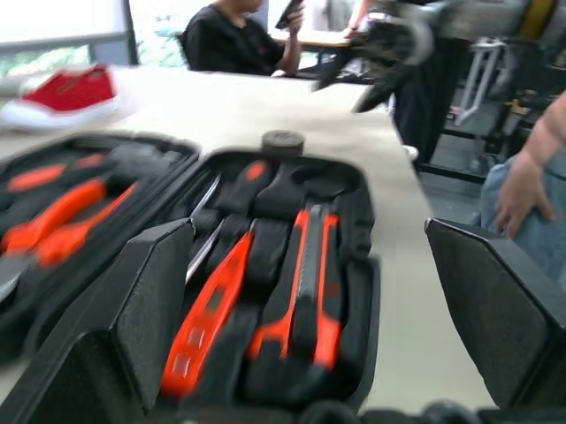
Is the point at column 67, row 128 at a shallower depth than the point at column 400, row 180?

no

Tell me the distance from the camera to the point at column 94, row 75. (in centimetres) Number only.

45.7

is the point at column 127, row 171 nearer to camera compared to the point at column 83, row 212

no

